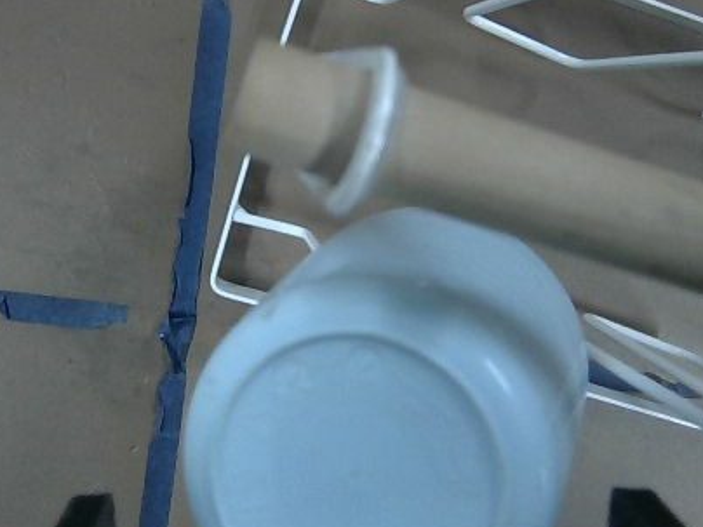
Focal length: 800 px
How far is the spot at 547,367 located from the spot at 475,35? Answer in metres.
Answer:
roughly 0.156 metres
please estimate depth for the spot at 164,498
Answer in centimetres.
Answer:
roughly 28.3 centimetres
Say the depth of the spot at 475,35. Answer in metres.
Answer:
roughly 0.258 metres
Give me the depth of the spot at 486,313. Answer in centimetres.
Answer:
roughly 12.5 centimetres
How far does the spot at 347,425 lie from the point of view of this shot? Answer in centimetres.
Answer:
roughly 11.6 centimetres
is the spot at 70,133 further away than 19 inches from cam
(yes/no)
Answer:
no
